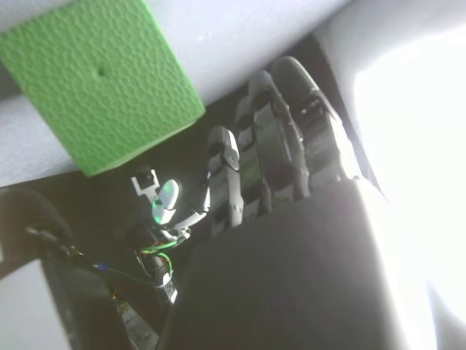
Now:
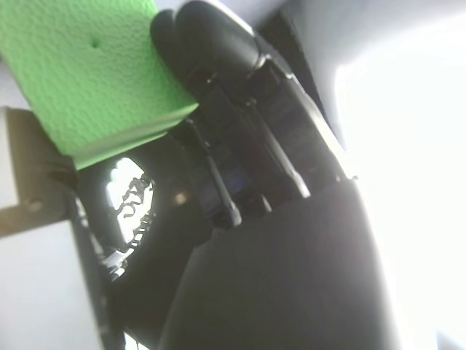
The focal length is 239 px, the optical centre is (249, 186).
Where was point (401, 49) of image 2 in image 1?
[405, 60]
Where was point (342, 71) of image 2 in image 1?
[359, 77]
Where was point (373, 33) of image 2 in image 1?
[383, 48]
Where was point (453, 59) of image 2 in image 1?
[444, 66]
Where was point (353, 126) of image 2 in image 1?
[369, 122]
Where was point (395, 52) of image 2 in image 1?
[400, 61]
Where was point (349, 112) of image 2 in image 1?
[366, 110]
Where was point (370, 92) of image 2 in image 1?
[383, 93]
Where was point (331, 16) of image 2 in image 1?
[351, 36]
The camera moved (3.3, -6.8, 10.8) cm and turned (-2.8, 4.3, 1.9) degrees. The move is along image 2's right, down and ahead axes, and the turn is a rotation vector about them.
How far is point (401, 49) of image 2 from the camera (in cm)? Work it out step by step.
Same point in image 1: (405, 60)
Lens distortion: small
Without the rotation = (405, 60) rotated by (2.8, -4.3, -1.9) degrees = (380, 46)
Parallax in x = 380 − 401 = -21 px
Pixels from centre = 380 − 249 = 131 px
Depth = (focal length × move right − pixels from centre × move ahead) / parallax = (239 × 3.3 − 131 × 10.8) / (-21) = (788.7 − 1414.8) / (-21) = -626.1 / (-21) = 29.8 cm
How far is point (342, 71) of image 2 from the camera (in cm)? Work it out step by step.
Same point in image 1: (359, 77)
Lens distortion: small
Without the rotation = (359, 77) rotated by (2.8, -4.3, -1.9) degrees = (336, 63)
Parallax in y = 63 − 71 = -8 px, too small to triangulate
Depth by eye ≈ 37.8 cm
